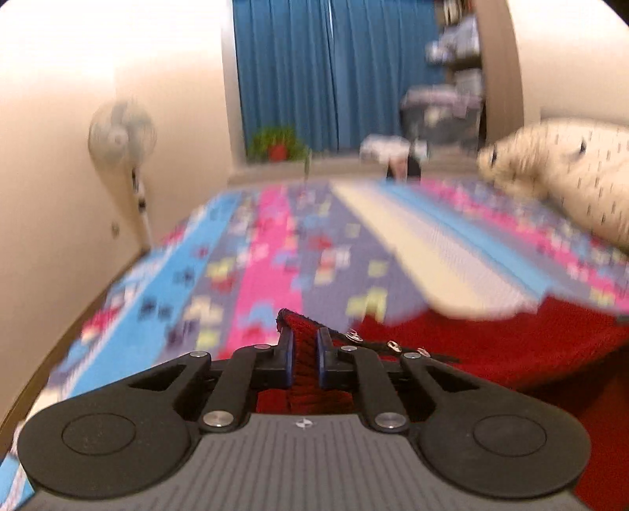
Q1. Let me know the depth of the standing fan @ column 122, row 138. Use feet. Leave out the unit.
A1. 4

Q2. Estimate how far from the lens the patterned bed cover @ column 275, row 244 is. Use feet. Leave out the unit.
A2. 2

Q3. Which is nearer in depth, the point at column 188, row 49 or the point at column 82, row 383?
A3. point at column 82, row 383

Q4. I need the actual distance from the standing fan @ column 122, row 138 to the potted plant @ column 277, row 146, not the on-screen one. Use feet. Leave out the unit.
A4. 3

Q5. Work out how far the potted plant @ column 277, row 146 is from the camera's viewpoint. Use feet. Leave out the unit.
A5. 6

Q6. please estimate depth for the point at column 460, row 70
Use feet. Leave out the unit.
A6. 6

